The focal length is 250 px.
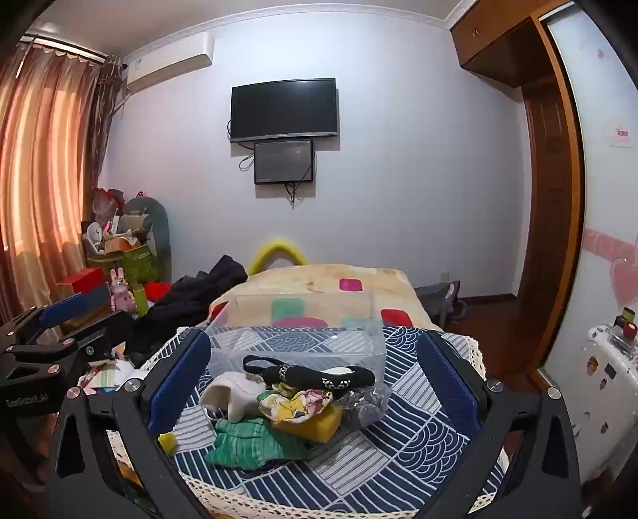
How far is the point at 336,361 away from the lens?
10.73 inches

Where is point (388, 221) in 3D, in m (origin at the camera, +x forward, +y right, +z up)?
(1.651, 0.528, 0.309)

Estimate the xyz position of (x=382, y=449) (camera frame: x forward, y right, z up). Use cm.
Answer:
(21.0, 7.7, -20.4)

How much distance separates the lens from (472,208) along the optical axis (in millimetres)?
1584

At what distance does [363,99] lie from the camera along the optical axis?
1401 mm

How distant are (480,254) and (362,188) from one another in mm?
1126

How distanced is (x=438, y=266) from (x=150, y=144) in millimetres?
2503

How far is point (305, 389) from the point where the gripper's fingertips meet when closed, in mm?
130

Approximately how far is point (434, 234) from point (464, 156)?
67.3cm

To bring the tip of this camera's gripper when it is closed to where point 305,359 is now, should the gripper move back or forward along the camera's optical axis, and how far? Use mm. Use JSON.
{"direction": "forward", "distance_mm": 148}

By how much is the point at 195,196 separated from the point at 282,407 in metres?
1.789

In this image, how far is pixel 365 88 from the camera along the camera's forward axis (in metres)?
1.374

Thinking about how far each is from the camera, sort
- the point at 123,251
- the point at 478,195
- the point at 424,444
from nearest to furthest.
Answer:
the point at 424,444, the point at 123,251, the point at 478,195

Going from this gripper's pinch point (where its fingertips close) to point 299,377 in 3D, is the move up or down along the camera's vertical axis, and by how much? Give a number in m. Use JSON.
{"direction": "down", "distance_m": 0.075}

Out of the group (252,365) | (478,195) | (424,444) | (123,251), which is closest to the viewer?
(424,444)

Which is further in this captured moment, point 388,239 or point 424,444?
point 388,239

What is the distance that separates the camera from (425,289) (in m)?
1.697

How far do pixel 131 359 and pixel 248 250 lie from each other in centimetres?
120.0

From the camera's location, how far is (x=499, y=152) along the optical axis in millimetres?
1425

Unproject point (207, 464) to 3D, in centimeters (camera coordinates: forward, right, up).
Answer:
(19.4, -12.0, -22.8)

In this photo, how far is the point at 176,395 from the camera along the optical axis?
0.255 feet

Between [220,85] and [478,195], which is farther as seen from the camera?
[478,195]

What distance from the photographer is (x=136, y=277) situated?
1.399m

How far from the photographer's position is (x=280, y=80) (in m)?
1.320

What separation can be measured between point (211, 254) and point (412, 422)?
5.862 feet

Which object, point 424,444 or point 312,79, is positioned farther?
point 312,79

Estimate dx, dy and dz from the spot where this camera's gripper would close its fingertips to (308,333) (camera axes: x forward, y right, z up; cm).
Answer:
(30.3, -0.8, -8.5)
